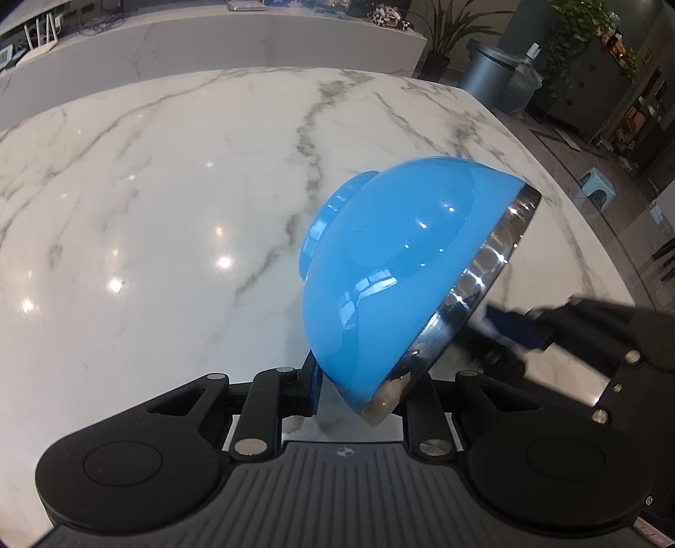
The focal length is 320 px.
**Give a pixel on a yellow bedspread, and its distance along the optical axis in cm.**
can't see any yellow bedspread

**Point to the grey bin, then give the depth in cm.**
x=489, y=71, 125.5 centimeters

**Can you estimate how far the spot at pixel x=373, y=438 is from the spot at pixel x=548, y=100, in cm? Number only.**
258.6

**Do you have the marble table in sight? (Y/N)**
Y

**Tell me the distance from the viewpoint to the long white marble counter at x=211, y=38. (in cm) Number only.**
86.1

**Q: distance between the spot at pixel x=556, y=81 and the spot at pixel x=496, y=42, in cm? Number only.**
54.7

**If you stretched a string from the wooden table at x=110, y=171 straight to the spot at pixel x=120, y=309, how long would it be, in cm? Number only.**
wooden table not found

